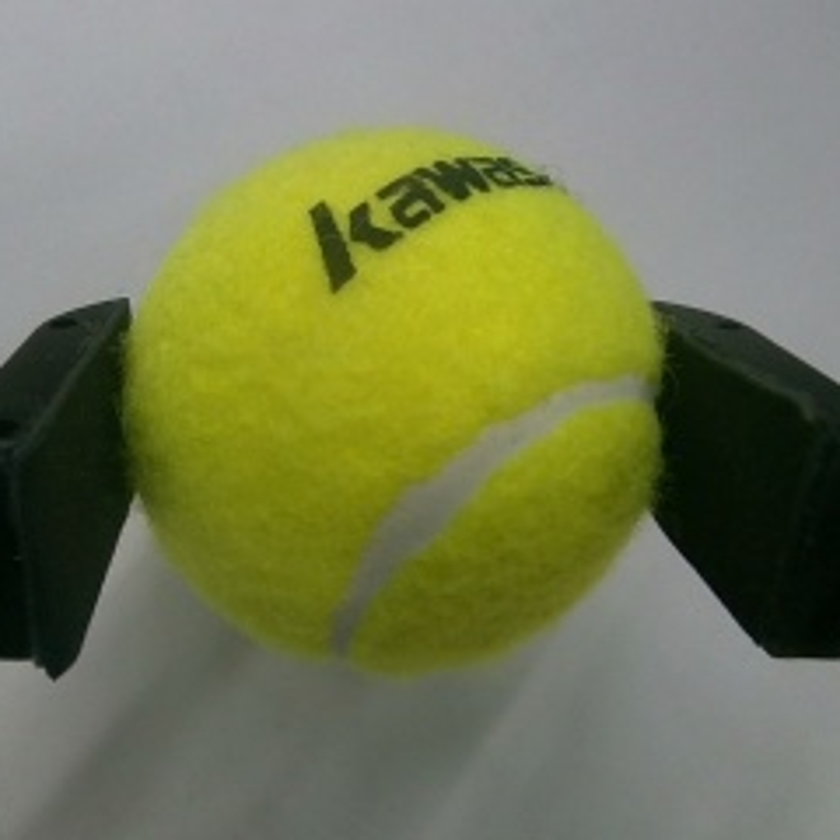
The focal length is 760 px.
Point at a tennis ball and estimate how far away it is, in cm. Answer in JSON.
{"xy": [393, 358], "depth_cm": 6.1}
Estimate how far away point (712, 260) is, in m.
0.178
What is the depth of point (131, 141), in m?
0.173
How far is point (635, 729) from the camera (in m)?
0.133
